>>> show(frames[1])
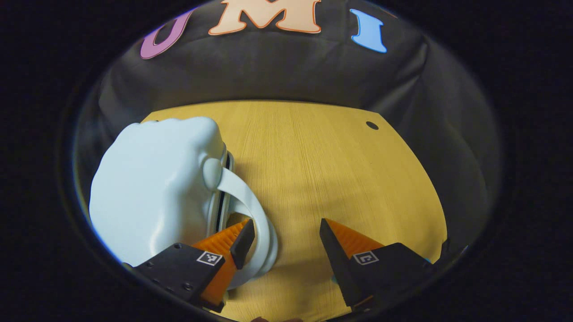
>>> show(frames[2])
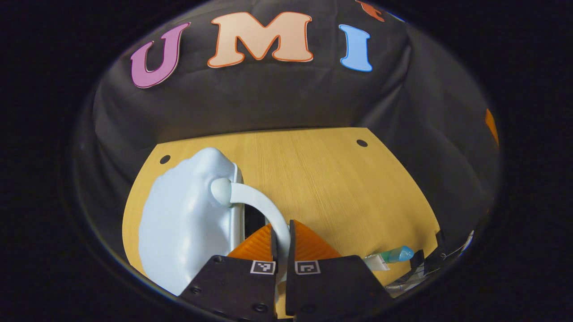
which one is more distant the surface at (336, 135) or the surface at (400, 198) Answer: The surface at (336, 135).
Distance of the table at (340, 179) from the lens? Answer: Approx. 41.2 centimetres.
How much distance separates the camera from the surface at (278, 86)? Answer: Approx. 42.3 centimetres.
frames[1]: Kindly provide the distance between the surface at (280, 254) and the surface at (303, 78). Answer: Approx. 54.3 centimetres.
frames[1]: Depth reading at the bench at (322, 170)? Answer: Approx. 29.2 centimetres.
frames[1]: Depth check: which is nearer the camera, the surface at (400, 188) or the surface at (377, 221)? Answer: The surface at (377, 221).
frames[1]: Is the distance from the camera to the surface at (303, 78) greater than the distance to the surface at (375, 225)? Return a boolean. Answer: True
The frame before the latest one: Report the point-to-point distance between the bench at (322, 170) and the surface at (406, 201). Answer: Approx. 24.0 centimetres.
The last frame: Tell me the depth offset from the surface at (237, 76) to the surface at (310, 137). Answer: Approx. 19.9 centimetres.
